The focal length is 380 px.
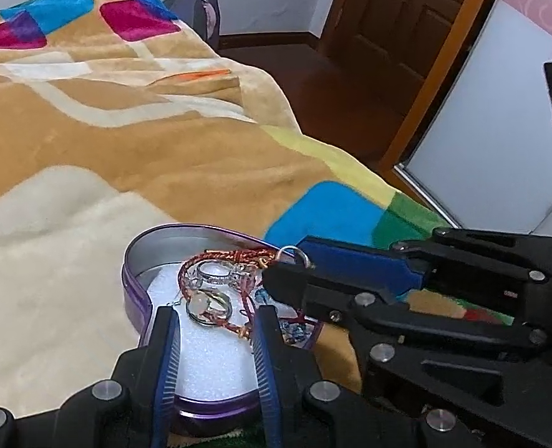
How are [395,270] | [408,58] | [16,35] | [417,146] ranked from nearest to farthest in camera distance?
1. [395,270]
2. [16,35]
3. [417,146]
4. [408,58]

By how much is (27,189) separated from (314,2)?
2.132 m

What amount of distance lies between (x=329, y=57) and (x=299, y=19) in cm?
27.7

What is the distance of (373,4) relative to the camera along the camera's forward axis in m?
1.692

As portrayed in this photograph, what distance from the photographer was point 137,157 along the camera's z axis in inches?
9.85

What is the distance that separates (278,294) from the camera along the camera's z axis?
0.155 meters

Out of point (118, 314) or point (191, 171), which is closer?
point (118, 314)

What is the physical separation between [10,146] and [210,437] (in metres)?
0.209

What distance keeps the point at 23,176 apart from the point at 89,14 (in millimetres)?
452

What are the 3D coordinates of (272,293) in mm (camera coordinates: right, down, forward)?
(-1, 29, 158)

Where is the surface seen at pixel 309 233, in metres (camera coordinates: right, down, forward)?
(0.022, 0.006, 0.252)

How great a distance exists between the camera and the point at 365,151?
1495mm

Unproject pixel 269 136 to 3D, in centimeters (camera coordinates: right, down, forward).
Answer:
(-0.5, -7.4, 31.7)

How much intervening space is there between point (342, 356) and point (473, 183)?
108.9cm

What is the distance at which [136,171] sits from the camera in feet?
0.798

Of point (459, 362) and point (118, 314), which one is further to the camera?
point (118, 314)

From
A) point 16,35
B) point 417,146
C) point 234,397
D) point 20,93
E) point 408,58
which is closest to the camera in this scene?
point 234,397

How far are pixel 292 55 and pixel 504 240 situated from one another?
6.594 feet

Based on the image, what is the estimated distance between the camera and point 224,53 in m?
1.712

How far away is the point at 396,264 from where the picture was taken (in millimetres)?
151

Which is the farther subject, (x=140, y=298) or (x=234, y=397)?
(x=140, y=298)

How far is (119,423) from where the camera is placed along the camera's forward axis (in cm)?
6.9

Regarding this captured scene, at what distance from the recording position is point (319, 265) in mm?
169
